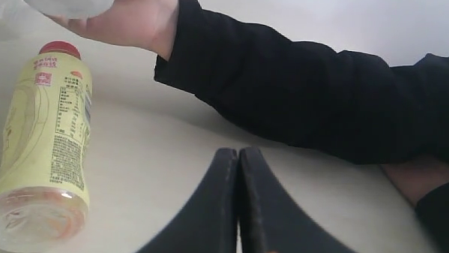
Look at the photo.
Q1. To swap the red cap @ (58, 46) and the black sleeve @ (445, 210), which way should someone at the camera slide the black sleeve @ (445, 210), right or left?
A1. left

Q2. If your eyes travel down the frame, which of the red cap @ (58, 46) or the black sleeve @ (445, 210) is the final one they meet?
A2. the black sleeve

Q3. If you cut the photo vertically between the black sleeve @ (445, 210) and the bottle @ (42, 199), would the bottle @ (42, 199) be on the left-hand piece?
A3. yes

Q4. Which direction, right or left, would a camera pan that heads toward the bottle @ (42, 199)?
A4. left

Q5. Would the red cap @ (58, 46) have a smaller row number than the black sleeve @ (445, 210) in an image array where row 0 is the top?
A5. yes

